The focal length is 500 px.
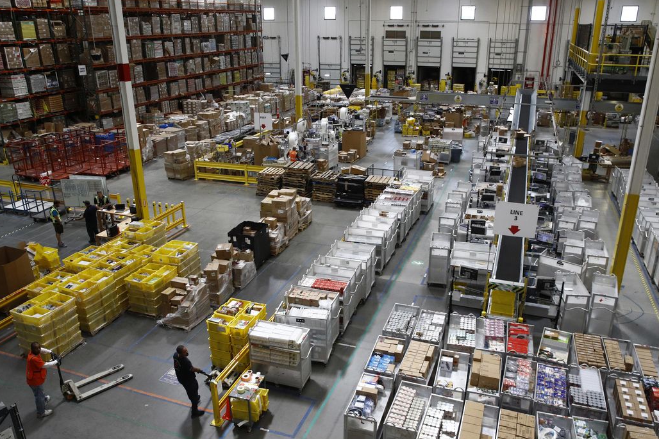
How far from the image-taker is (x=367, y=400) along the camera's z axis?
7.41 metres

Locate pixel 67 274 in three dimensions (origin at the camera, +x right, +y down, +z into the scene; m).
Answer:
(-5.92, 1.25, 11.50)

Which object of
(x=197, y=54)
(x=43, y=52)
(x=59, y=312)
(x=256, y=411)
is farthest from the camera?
(x=197, y=54)

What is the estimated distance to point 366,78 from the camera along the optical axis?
32.2 meters

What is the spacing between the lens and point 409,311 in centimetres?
974

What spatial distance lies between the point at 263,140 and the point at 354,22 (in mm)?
25171

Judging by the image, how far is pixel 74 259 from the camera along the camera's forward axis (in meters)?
11.9

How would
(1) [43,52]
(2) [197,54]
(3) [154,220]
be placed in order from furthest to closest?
(2) [197,54], (1) [43,52], (3) [154,220]

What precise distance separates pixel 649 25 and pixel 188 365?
75.1 feet

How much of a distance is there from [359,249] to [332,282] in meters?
1.88

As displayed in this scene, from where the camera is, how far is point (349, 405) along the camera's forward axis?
7199 millimetres

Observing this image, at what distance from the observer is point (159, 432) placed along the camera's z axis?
319 inches

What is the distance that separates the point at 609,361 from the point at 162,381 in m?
7.75

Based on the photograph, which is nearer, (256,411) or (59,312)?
(256,411)

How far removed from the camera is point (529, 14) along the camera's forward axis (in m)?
36.3

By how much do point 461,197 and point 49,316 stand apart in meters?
11.4

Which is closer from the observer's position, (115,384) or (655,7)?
(115,384)

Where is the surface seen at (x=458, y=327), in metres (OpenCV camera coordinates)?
(2.35, 1.98, 9.17)

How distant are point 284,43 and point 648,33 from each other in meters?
31.4

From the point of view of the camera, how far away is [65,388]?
890cm

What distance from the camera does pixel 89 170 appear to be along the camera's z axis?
20284 millimetres

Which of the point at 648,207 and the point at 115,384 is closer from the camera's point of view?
the point at 115,384

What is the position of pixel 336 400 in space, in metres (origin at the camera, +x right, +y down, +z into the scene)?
(0.12, 3.15, 8.75)
